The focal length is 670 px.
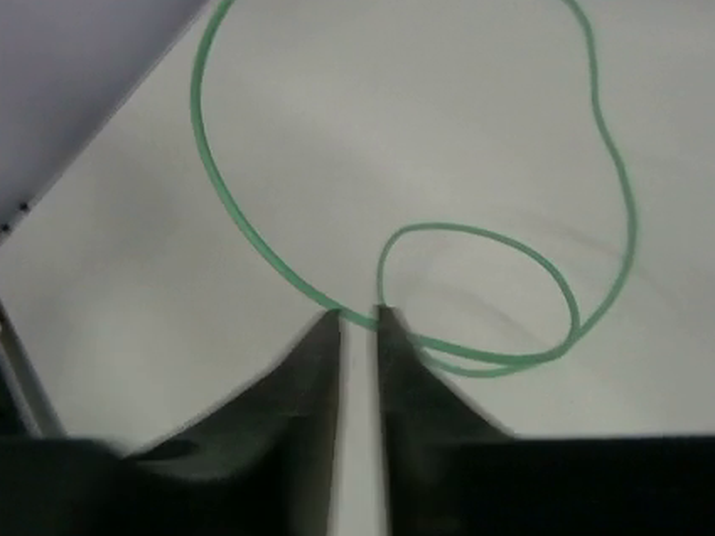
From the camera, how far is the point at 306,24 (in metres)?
0.58

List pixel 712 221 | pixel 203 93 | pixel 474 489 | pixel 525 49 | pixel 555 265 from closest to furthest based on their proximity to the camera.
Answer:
pixel 474 489, pixel 712 221, pixel 555 265, pixel 525 49, pixel 203 93

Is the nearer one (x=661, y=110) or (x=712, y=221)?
(x=712, y=221)

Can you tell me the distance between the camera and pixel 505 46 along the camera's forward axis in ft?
1.49

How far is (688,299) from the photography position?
32.3cm

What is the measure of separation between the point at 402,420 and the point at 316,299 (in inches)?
14.03

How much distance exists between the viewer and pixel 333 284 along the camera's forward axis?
440 millimetres

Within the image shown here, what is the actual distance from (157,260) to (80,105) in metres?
0.29

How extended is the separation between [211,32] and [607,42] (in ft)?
1.30

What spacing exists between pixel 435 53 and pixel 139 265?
29.0 cm

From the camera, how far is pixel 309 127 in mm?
519

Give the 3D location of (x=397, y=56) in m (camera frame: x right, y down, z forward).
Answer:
(0.031, -0.163, 0.504)

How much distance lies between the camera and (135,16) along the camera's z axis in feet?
2.34

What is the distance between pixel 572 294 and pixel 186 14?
0.58m

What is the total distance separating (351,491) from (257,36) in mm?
424

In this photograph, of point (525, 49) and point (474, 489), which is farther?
point (525, 49)

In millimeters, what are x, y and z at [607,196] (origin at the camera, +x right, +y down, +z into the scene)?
(141, -40, 368)

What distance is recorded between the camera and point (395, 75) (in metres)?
0.50

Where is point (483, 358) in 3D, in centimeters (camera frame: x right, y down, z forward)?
(6.9, 4.9, 36.5)

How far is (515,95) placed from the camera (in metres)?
0.43

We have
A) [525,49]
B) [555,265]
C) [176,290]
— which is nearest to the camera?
[555,265]

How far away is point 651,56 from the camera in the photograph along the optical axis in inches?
15.42

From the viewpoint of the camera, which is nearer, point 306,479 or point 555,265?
point 306,479
